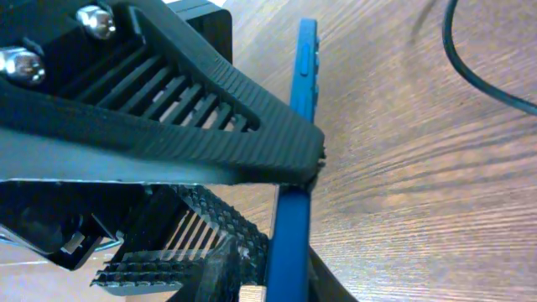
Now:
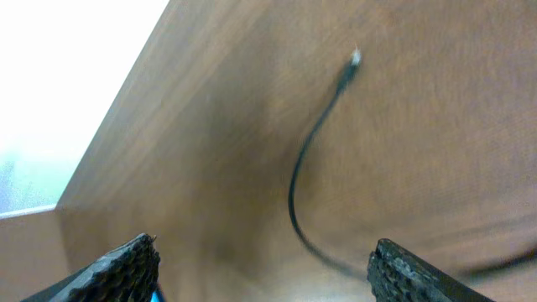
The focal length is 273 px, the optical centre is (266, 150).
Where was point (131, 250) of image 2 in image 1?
on the gripper
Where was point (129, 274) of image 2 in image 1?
on the gripper
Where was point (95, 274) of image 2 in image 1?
on the gripper
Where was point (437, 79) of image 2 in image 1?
out of view
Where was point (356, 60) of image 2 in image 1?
out of view
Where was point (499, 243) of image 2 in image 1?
out of view
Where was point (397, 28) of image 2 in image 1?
out of view
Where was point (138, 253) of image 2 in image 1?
on the gripper
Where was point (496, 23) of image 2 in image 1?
out of view
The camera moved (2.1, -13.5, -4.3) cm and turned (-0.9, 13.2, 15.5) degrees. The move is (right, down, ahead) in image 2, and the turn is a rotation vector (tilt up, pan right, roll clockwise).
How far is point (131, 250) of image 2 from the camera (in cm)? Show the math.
In image 1: it moves with the camera, so can't triangulate
Estimated depth ≈ 7.9 cm
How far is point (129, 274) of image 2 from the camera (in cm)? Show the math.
In image 1: it moves with the camera, so can't triangulate
Estimated depth ≈ 7.7 cm
